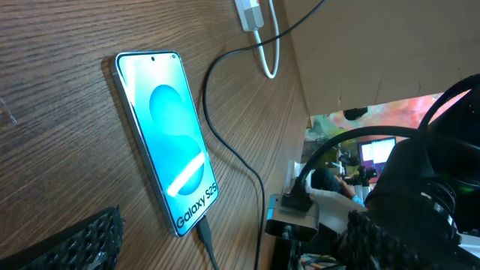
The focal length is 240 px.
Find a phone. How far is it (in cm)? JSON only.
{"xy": [148, 72], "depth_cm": 18.1}
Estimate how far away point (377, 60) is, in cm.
73.5
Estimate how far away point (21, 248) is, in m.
0.11
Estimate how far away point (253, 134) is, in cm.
37.6
